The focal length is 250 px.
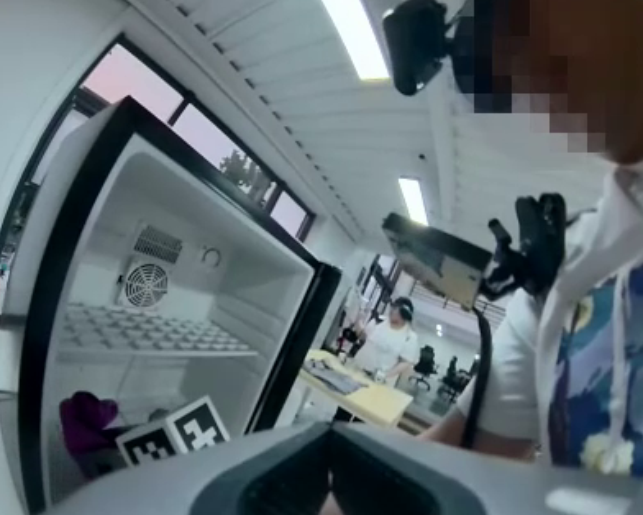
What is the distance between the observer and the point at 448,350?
3708 millimetres

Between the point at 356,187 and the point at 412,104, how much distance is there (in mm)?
1521

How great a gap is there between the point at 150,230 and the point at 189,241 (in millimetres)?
74

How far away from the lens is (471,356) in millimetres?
3512

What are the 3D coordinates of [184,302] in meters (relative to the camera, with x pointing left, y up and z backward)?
(0.255, -0.077, -0.420)

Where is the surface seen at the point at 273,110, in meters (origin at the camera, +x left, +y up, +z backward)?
(0.472, 1.478, -2.358)

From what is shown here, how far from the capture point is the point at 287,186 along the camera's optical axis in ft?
11.025

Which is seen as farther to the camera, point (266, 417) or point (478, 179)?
point (478, 179)

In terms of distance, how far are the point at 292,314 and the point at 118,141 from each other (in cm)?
33.8

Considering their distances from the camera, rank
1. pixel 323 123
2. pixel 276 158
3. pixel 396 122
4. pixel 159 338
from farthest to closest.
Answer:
pixel 276 158, pixel 323 123, pixel 396 122, pixel 159 338

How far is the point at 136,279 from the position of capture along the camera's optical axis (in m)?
0.338

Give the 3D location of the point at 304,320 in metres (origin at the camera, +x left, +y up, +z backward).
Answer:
(0.031, -0.111, -0.426)

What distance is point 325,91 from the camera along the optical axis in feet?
6.108

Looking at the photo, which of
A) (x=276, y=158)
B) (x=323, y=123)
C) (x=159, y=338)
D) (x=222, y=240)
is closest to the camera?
(x=159, y=338)

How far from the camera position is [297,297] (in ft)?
1.362

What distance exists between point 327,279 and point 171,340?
268 millimetres

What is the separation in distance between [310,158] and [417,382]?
12.992ft

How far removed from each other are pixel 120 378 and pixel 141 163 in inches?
16.08

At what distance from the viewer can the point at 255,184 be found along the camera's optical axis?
2.963 metres

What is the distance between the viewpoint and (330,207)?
3600mm

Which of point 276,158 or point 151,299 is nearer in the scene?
point 151,299

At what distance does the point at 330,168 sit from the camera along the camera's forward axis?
2.955 metres

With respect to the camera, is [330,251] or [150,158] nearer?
[150,158]
